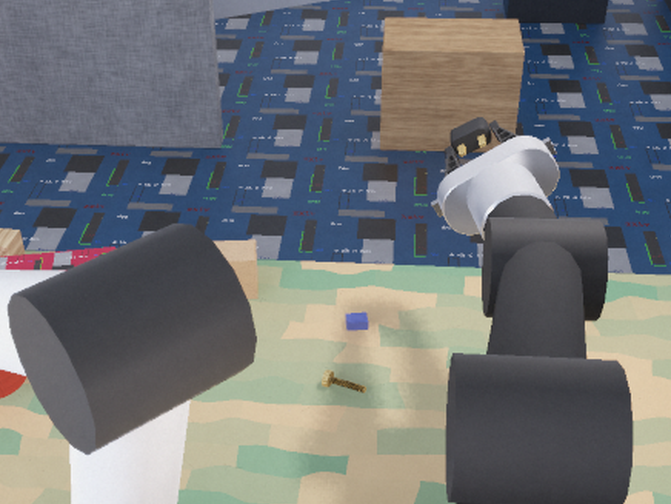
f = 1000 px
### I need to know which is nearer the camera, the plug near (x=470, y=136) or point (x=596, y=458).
point (x=596, y=458)

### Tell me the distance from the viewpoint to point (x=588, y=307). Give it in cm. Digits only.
77.0

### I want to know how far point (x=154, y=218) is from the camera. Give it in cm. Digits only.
269.1

